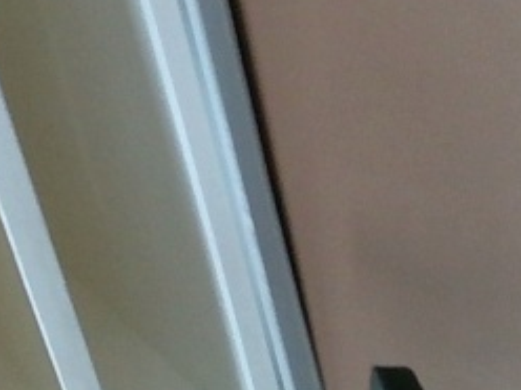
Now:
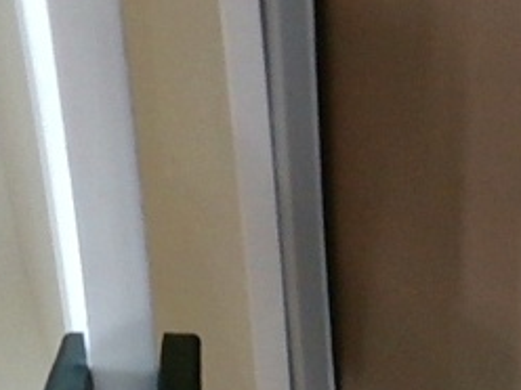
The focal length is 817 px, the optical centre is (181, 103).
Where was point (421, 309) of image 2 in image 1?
[372, 244]
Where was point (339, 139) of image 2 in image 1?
[271, 118]
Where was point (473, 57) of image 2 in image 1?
[374, 16]
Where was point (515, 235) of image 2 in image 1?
[438, 154]
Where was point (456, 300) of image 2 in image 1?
[401, 226]
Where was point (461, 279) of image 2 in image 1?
[401, 206]
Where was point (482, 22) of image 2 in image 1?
out of view
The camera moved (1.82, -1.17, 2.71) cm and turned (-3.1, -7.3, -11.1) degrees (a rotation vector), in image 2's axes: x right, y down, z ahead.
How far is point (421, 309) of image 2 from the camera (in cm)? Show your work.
Same point in image 1: (372, 244)
Lens distortion: small
With the camera's turn undone = (372, 244) rotated by (3.1, 7.3, 11.1) degrees = (455, 249)
Parallax in y = 249 − 309 = -60 px
Pixels from centre = 249 − 103 = 146 px
Depth = (focal length × move down − pixels from centre × move ahead) ÷ parallax = (817 × (-1.17) − 146 × 2.71) ÷ (-60) = (-955.89 − 395.66) ÷ (-60) = -1351.55 ÷ (-60) = 22.5 cm
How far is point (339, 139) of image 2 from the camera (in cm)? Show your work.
Same point in image 1: (271, 118)
Lens distortion: small
With the camera's turn undone = (271, 118) rotated by (3.1, 7.3, 11.1) degrees = (377, 101)
Parallax in x = 377 − 339 = 38 px
Pixels from centre = 377 − 181 = 196 px
Depth = (focal length × move right − pixels from centre × move ahead) ÷ parallax = (817 × 1.82 − 196 × 2.71) ÷ 38 = (1486.94 − 531.16) ÷ 38 = 955.78 ÷ 38 = 25.2 cm
